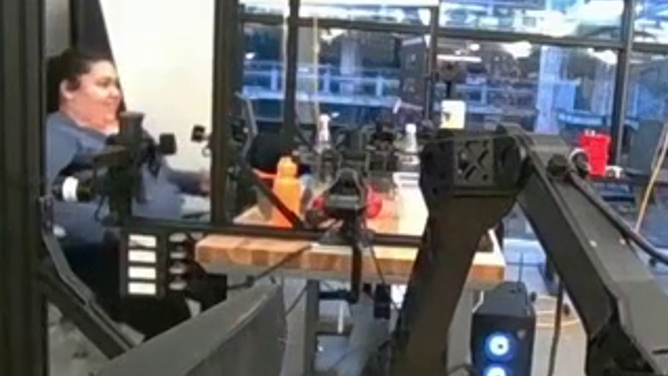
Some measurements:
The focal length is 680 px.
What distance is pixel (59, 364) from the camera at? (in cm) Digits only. 75.2
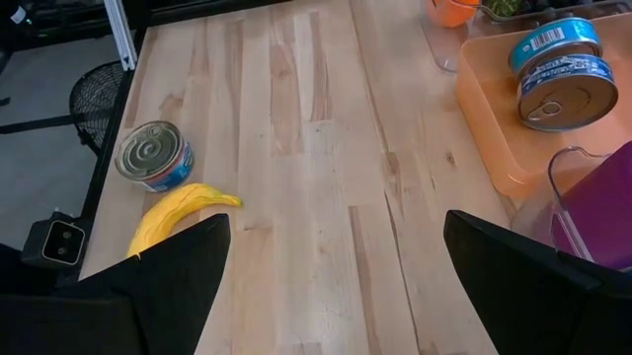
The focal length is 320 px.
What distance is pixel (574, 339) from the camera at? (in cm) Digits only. 6.1
